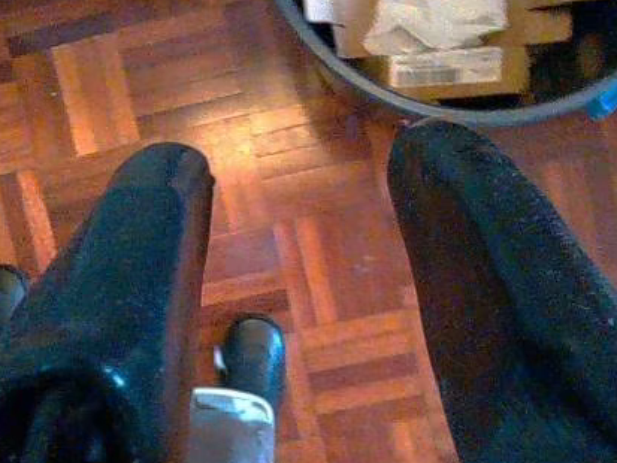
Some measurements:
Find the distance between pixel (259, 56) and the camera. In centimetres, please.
Approx. 67.8 cm
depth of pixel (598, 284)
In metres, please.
Approx. 0.064 m
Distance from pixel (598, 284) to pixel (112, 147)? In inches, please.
Approx. 27.0 in
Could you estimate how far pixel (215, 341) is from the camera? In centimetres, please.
Approx. 70.1 cm
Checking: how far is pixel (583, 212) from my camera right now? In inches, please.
Approx. 26.8 in
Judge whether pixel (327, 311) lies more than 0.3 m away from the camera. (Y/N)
Y
